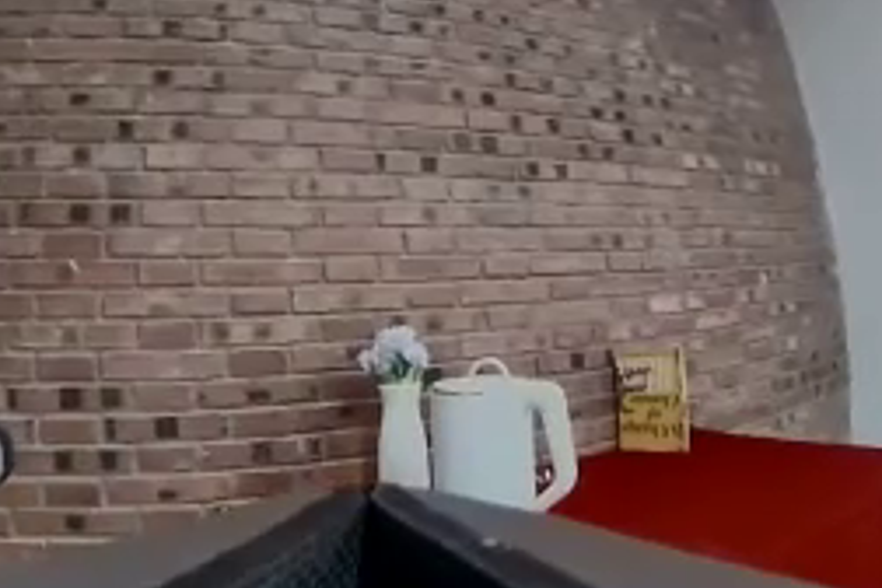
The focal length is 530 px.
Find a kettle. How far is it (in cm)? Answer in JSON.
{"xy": [484, 411], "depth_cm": 66.7}
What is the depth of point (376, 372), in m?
0.939
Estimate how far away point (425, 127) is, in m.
1.193
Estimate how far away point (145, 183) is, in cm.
99.6
